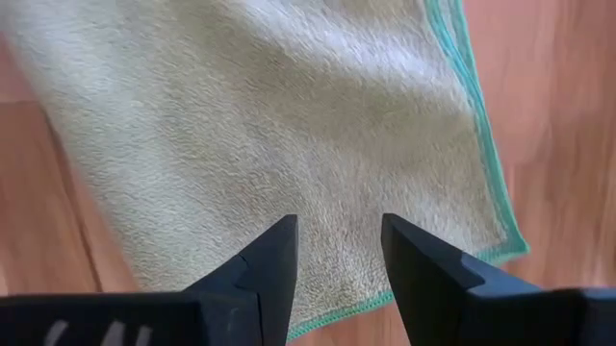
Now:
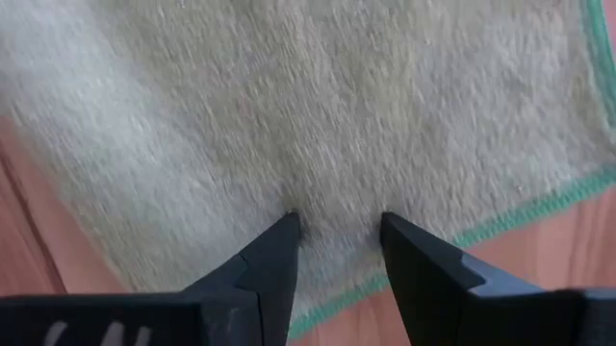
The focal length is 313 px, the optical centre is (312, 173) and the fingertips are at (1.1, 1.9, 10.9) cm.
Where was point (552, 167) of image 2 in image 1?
[463, 243]
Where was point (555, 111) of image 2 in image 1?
[463, 206]
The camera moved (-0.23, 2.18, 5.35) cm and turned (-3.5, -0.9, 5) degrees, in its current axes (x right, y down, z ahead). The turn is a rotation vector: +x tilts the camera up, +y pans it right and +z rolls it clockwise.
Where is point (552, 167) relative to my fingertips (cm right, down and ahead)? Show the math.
Match in image 1: (463, 243)
Lens distortion: small
With the camera's turn undone = (463, 243) rotated by (3.5, 0.9, -5) degrees = (472, 210)
Parallax in x = 472 - 552 = -80 px
Pixels from centre = 472 - 312 = 160 px
Depth = (focal length × move right - pixels from centre × move ahead) / parallax = (313 × (-0.23) - 160 × 5.35) / (-80) = (-71.99 - 856) / (-80) = -927.99 / (-80) = 11.6 cm
Right of the camera = (x - centre x) × depth / focal length = (552 - 312) × 11.6 / 313 = 8.9 cm
Down from the camera = (y - centre y) × depth / focal length = (167 - 173) × 11.6 / 313 = -0.2 cm
From the fingertips = (right, down, depth) - fingertips = (8.9, -0.2, 11.6) - (1.1, 1.9, 10.9) = (7.8, -2.1, 0.7) cm
Between the fingers? no
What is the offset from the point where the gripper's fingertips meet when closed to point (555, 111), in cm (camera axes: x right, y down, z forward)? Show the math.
Match in image 1: (463, 206)
Lens distortion: small
With the camera's turn undone = (463, 206) rotated by (3.5, 0.9, -5) degrees = (470, 173)
Parallax in x = 470 - 555 = -85 px
Pixels from centre = 470 - 312 = 158 px
Depth = (focal length × move right - pixels from centre × move ahead) / parallax = (313 × (-0.23) - 158 × 5.35) / (-85) = (-71.99 - 845.3) / (-85) = -917.29 / (-85) = 10.8 cm
Right of the camera = (x - centre x) × depth / focal length = (555 - 312) × 10.8 / 313 = 8.4 cm
Down from the camera = (y - centre y) × depth / focal length = (111 - 173) × 10.8 / 313 = -2.1 cm
From the fingertips = (right, down, depth) - fingertips = (8.4, -2.1, 10.8) - (1.1, 1.9, 10.9) = (7.3, -4.0, -0.1) cm
Between the fingers? no
